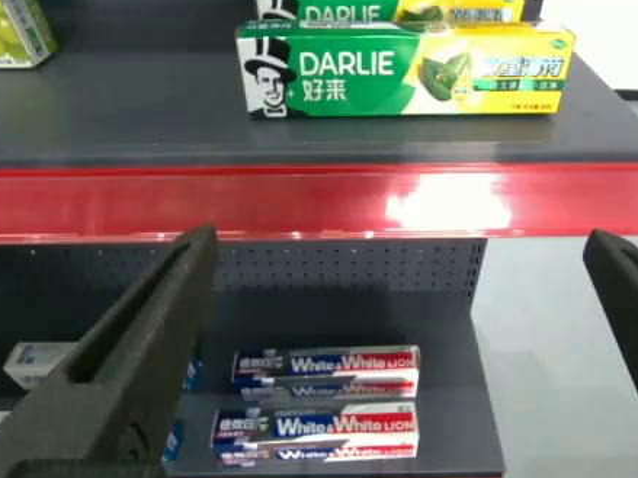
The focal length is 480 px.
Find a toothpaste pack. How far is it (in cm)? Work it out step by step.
Position in the image: (355, 432)
Edge pixels: (212, 438), (417, 429)
Size in the image = sqrt((417 - 212)^2 + (438 - 429)^2) = 205 px
Actual size: about 22.8 cm
Depth = focal length * actual size / size in the image = 480 * 22.8 / 205 = 53.4 cm
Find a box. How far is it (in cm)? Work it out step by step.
Position in the image: (323, 69)
Edge pixels: (241, 70), (567, 70)
Size in the image = 567 - 241 = 326 px
Actual size: about 19.0 cm
Depth = focal length * actual size / size in the image = 480 * 19.0 / 326 = 28.0 cm
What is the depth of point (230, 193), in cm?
25.5
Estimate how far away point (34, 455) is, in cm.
6.2
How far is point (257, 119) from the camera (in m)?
0.286
